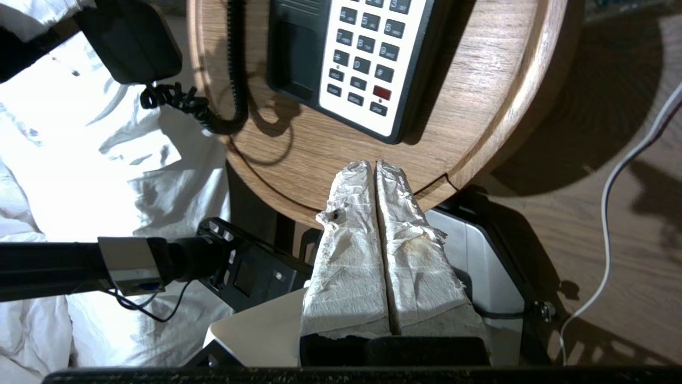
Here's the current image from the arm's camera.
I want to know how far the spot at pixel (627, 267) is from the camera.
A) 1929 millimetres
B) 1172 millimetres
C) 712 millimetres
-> C) 712 millimetres
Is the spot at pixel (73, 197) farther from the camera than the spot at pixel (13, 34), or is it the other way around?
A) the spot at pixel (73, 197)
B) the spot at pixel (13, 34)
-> A) the spot at pixel (73, 197)
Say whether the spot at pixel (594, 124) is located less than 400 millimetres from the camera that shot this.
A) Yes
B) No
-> B) No
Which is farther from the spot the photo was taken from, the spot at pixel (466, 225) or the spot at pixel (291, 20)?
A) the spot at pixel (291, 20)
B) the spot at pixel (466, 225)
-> B) the spot at pixel (466, 225)
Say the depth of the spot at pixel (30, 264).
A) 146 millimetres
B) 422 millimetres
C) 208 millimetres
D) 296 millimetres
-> B) 422 millimetres
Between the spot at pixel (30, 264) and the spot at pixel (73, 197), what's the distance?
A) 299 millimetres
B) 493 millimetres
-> B) 493 millimetres
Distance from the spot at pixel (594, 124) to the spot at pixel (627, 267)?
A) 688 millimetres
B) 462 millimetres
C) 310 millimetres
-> C) 310 millimetres
